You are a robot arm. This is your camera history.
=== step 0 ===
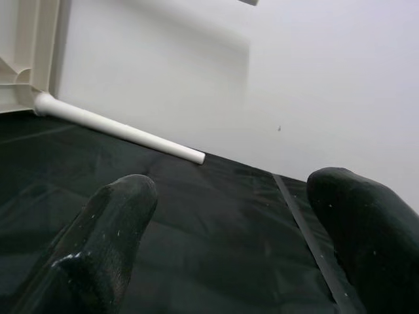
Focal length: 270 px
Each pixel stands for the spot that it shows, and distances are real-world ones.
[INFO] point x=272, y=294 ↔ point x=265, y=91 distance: 44.6 centimetres
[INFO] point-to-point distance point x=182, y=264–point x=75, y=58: 55.3 centimetres
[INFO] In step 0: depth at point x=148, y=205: 9.1 centimetres
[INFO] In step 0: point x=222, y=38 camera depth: 57.4 centimetres
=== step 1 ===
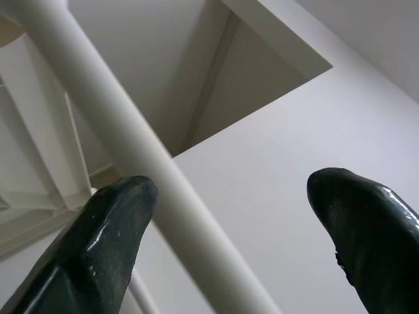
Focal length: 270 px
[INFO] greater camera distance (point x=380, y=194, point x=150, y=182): Point x=150, y=182
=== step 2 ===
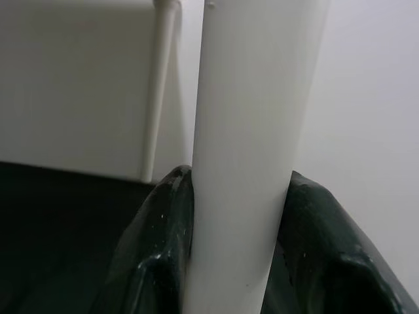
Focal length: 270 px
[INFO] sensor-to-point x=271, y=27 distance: 6.3 centimetres
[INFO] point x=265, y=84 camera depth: 6.7 centimetres
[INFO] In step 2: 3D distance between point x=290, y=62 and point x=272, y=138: 2.0 centimetres
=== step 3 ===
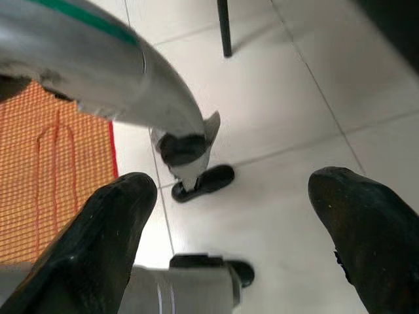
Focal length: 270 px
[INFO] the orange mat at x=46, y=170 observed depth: 84.7 centimetres
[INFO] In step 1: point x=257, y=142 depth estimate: 81.7 centimetres
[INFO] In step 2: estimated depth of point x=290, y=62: 6.6 centimetres
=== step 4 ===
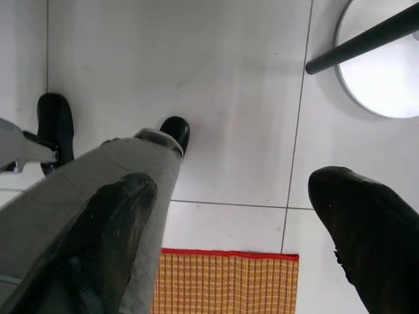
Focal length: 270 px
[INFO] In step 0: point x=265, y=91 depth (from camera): 59.9 centimetres
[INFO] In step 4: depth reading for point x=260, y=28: 54.9 centimetres
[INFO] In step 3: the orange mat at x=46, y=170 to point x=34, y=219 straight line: 15.4 centimetres
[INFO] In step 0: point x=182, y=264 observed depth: 25.6 centimetres
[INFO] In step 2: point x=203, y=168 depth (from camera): 7.8 centimetres
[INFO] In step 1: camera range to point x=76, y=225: 6.4 centimetres
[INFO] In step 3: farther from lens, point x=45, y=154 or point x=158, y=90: Point x=45, y=154
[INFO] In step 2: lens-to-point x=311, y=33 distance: 6.6 centimetres
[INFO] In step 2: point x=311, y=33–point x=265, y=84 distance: 1.7 centimetres
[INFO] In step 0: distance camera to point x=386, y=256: 6.2 centimetres
